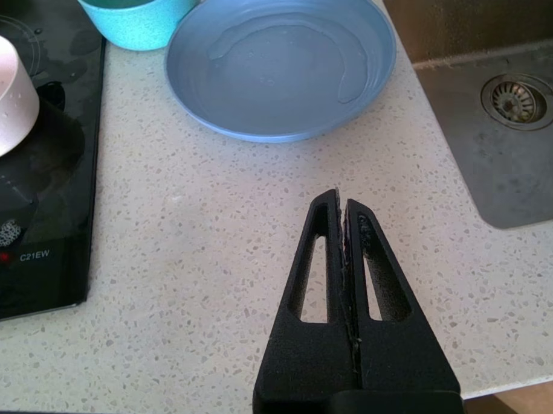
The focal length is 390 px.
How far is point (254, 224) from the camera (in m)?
0.298
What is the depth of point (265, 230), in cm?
29.5
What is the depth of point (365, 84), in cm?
34.1
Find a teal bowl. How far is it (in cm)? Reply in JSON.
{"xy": [136, 23], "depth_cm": 37.1}
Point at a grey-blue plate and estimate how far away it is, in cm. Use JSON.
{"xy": [278, 64], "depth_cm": 38.5}
